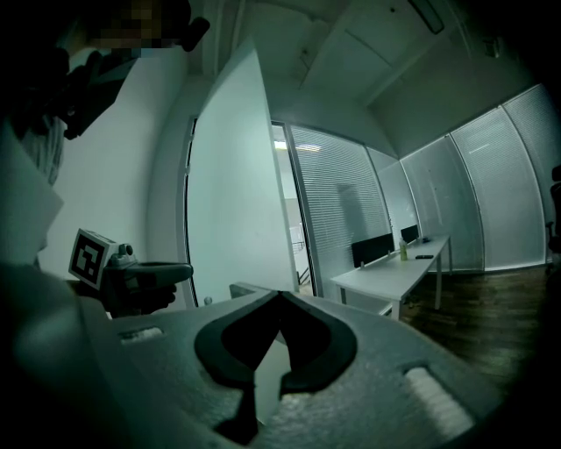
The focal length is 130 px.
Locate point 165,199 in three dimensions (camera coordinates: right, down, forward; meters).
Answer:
(-0.801, -0.171, 0.729)

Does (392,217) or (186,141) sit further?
(392,217)

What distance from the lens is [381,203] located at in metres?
1.468

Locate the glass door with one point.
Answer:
(232, 192)

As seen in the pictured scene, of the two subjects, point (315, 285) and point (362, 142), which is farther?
point (362, 142)

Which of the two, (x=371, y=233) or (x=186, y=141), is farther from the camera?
(x=371, y=233)

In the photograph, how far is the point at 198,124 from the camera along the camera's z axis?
890 mm

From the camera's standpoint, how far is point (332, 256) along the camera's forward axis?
108.4cm

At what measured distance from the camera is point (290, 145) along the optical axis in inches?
45.76

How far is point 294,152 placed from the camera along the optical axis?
115.9 centimetres

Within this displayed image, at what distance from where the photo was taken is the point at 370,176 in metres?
1.492

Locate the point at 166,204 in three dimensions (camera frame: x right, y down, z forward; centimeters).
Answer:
(-78.0, -13.3, 73.0)

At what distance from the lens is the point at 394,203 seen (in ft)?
5.123

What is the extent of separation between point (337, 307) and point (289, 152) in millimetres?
1302

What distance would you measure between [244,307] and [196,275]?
2.943ft

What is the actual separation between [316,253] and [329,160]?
0.981m

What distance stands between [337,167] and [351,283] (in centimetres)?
114.6

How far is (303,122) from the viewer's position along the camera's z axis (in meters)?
1.246
